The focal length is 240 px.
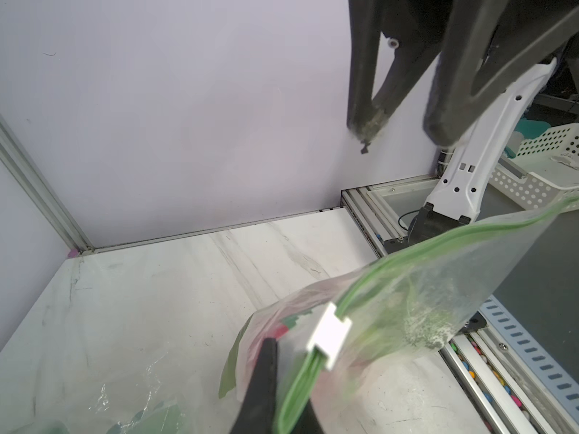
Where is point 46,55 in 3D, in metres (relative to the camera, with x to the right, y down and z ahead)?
(-0.432, -0.269, 0.411)

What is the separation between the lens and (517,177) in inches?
23.29

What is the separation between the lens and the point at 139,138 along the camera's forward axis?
0.519 meters

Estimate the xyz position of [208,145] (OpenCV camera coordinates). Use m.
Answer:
(-0.190, -0.155, 0.557)

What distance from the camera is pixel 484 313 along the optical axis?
1.366 feet

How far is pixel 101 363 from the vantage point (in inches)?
15.04

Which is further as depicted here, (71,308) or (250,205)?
(250,205)

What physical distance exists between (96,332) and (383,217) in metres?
0.638

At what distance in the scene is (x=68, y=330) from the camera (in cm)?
42.8

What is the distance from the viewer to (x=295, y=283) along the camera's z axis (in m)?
0.481

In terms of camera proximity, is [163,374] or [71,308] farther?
[71,308]

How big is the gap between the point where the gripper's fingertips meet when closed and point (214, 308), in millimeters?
393

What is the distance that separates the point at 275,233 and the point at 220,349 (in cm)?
27.3

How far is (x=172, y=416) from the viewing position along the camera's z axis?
0.325 m

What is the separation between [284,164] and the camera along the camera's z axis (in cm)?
62.4

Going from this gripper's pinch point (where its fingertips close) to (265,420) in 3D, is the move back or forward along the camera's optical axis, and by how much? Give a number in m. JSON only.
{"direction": "back", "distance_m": 0.036}

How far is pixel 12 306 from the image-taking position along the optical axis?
0.448m

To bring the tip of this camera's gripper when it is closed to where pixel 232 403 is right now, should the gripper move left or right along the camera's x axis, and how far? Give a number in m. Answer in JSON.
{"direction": "left", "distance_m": 0.075}

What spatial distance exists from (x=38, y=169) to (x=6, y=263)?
19.3 cm

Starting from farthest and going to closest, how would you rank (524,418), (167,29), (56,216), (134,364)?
1. (56,216)
2. (167,29)
3. (134,364)
4. (524,418)

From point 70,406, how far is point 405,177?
853 millimetres

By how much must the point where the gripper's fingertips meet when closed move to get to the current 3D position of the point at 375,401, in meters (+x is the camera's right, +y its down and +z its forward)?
(0.116, 0.179, 0.235)

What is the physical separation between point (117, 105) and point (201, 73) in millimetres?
181

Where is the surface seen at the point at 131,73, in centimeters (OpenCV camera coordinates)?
(-30.3, -25.8, 45.2)

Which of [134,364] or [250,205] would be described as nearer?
[134,364]

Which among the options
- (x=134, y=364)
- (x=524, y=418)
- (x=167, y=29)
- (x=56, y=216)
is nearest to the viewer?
(x=524, y=418)

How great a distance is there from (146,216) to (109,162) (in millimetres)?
148
